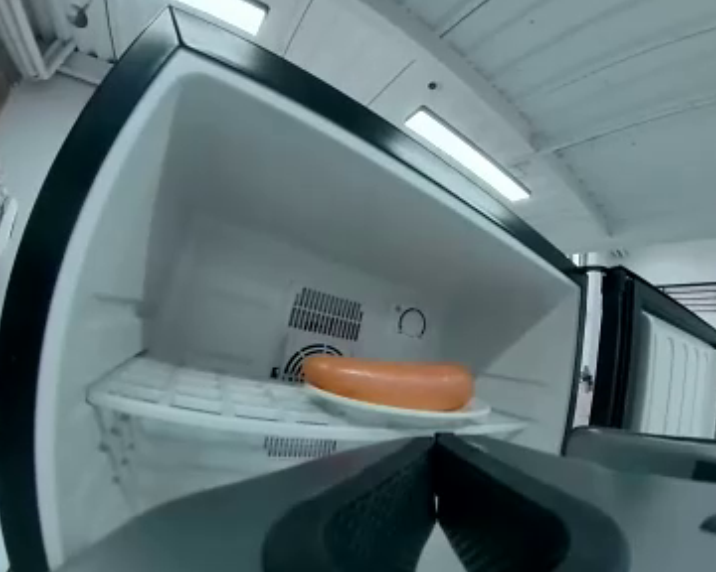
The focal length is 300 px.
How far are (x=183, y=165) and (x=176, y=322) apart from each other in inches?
6.14

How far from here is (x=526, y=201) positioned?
2.395m

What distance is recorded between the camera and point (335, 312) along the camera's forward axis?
340 millimetres

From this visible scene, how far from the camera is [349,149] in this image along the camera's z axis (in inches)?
5.60

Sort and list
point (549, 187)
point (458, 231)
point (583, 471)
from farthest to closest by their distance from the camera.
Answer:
point (549, 187) > point (458, 231) > point (583, 471)

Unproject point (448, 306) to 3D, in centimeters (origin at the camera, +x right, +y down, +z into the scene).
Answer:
(12.2, 2.9, 39.4)

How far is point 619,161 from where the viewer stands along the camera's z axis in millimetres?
1593

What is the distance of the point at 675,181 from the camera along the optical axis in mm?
1461

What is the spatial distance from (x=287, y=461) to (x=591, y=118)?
2.255 m

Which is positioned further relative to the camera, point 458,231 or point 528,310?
point 528,310

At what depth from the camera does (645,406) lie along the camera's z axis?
188mm

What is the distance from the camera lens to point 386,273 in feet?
1.131

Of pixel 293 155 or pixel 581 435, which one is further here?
pixel 293 155

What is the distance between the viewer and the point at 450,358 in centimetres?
36.9

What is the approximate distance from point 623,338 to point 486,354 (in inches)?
5.99

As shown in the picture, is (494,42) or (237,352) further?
(494,42)

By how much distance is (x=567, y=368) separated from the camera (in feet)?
0.764

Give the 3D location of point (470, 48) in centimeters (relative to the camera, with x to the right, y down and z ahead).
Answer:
(53.9, -130.1, 129.8)

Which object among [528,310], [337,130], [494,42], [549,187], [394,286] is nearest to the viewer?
[337,130]

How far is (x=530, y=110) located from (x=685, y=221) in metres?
1.894

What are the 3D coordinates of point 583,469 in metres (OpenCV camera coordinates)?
(0.060, 0.052, 0.059)

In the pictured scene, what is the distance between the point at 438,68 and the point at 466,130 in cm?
67.7

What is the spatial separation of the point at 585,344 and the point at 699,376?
0.832ft
